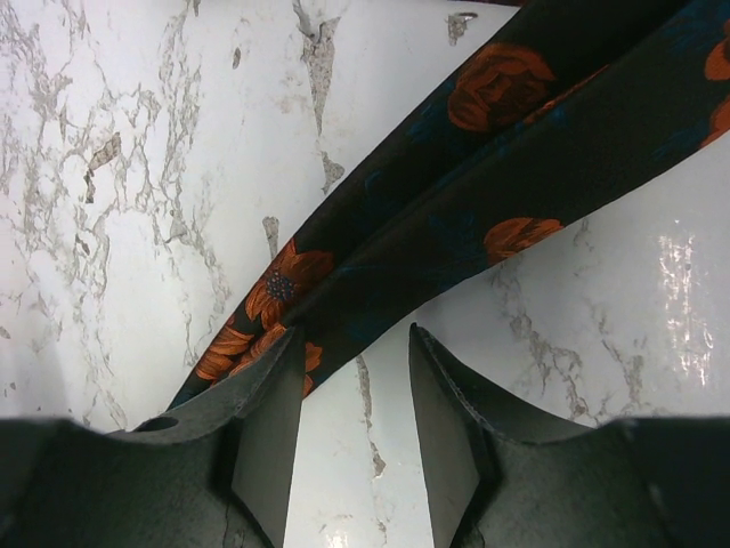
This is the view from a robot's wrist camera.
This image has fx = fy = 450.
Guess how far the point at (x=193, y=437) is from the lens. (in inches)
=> About 2.4 in.
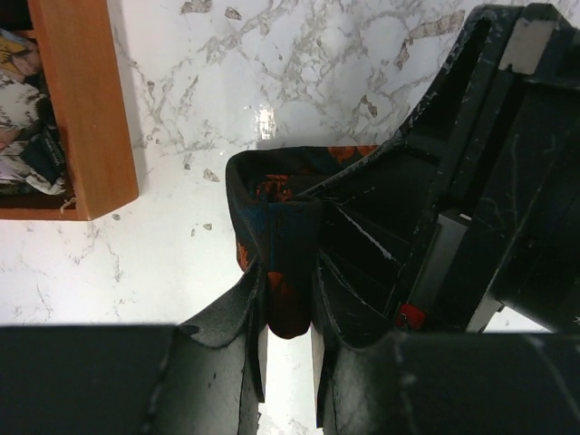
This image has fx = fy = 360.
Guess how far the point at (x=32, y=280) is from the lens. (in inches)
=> About 10.4 in.
